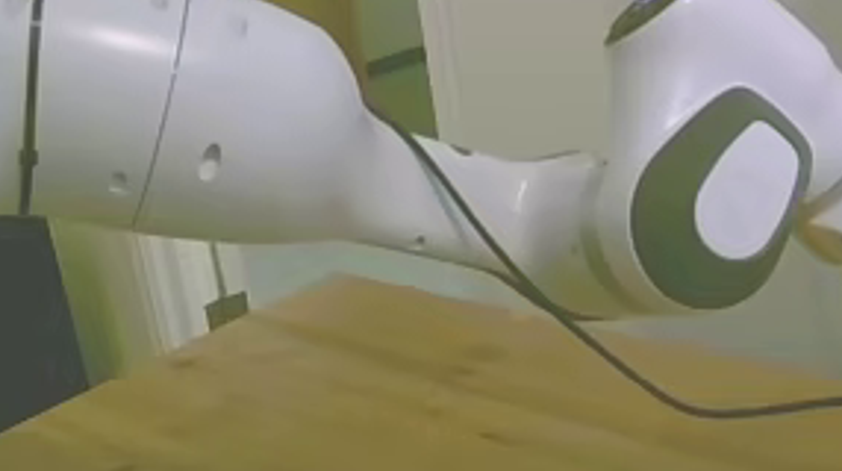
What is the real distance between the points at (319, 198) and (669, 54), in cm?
19.3
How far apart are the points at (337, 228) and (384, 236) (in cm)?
5.4
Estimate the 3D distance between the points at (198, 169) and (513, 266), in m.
0.23
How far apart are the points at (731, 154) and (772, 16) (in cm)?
9.0
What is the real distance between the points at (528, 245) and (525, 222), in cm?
1.3
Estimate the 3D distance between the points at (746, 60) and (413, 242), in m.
0.19
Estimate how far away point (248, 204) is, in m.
0.46
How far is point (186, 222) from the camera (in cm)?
46.1
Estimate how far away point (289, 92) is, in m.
0.46
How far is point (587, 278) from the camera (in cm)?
58.9
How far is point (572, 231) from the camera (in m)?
0.59
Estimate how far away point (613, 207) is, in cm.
55.2
